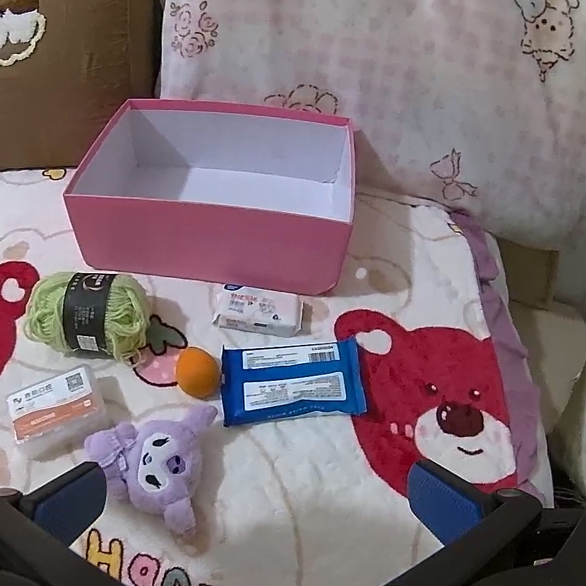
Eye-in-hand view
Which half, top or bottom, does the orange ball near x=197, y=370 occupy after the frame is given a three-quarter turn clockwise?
bottom

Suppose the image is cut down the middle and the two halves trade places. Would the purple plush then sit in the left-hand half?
no

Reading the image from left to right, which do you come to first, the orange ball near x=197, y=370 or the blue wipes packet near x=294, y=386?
the orange ball

